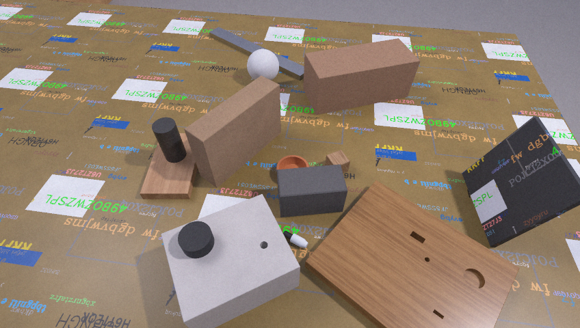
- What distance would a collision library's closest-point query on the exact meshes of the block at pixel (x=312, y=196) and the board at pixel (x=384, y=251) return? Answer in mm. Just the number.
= 11
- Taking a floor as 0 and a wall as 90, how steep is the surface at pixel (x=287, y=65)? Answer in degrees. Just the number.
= 1
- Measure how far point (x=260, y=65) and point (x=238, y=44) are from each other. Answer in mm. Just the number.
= 163
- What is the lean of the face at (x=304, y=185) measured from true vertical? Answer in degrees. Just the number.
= 90
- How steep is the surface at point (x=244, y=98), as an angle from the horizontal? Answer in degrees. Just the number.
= 0
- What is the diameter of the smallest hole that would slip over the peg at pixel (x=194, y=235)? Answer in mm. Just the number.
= 38
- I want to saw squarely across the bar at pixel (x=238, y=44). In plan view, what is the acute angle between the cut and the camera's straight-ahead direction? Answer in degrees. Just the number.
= 39
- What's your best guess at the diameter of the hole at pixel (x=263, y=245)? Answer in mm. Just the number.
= 9
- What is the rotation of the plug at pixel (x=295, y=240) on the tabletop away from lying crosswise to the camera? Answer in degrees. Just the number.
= 31
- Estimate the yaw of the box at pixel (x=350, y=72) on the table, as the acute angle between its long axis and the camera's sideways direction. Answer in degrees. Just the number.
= 16
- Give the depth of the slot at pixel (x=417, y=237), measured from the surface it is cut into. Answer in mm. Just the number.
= 12
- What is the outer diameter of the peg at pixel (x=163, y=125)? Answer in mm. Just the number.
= 35
